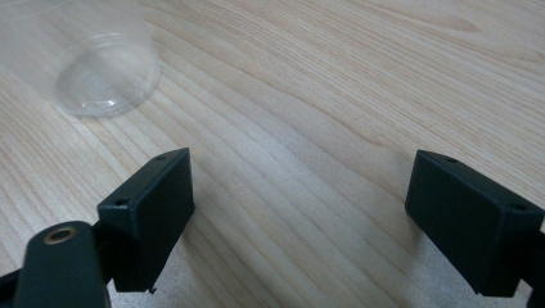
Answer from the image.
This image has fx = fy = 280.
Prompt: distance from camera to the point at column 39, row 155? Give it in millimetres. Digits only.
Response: 112

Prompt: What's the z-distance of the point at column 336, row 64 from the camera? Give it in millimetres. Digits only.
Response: 135

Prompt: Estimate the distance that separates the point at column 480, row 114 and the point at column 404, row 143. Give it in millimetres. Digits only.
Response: 39

